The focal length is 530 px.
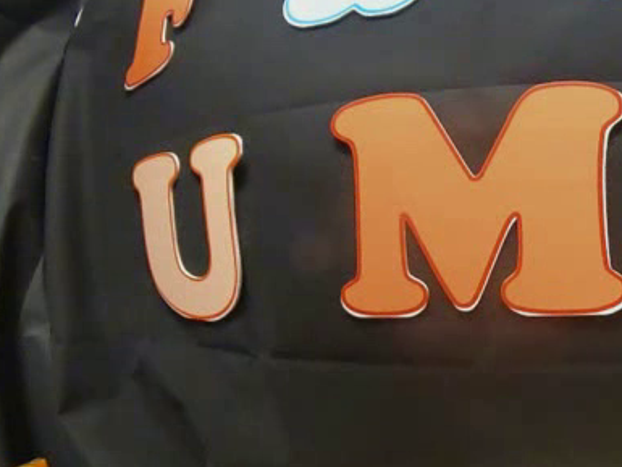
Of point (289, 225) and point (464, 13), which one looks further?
point (289, 225)

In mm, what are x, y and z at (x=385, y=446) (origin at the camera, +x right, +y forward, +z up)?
(87, 683, -341)

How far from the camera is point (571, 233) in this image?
519mm

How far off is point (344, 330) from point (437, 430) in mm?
197

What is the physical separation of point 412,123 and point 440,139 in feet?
0.133

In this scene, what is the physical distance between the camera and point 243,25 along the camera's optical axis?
0.697 meters

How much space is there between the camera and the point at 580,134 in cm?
50.4

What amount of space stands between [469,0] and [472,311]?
435 millimetres

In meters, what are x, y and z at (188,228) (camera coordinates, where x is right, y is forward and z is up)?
(-0.187, 0.761, 0.012)

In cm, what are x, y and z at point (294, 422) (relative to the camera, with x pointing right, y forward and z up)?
(-4.2, 74.2, -31.1)

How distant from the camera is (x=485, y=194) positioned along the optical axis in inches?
21.99

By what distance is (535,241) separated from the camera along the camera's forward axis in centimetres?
53.8

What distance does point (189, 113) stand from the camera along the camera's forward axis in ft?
2.420

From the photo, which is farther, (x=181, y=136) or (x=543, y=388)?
(x=181, y=136)

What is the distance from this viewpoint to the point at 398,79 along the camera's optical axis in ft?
1.977

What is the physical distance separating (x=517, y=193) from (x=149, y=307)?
23.22 inches

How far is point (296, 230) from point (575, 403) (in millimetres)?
436

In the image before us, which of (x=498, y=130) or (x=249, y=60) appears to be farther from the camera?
(x=249, y=60)

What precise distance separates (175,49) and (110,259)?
1.224ft

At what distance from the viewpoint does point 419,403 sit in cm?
64.2

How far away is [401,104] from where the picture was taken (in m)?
0.596
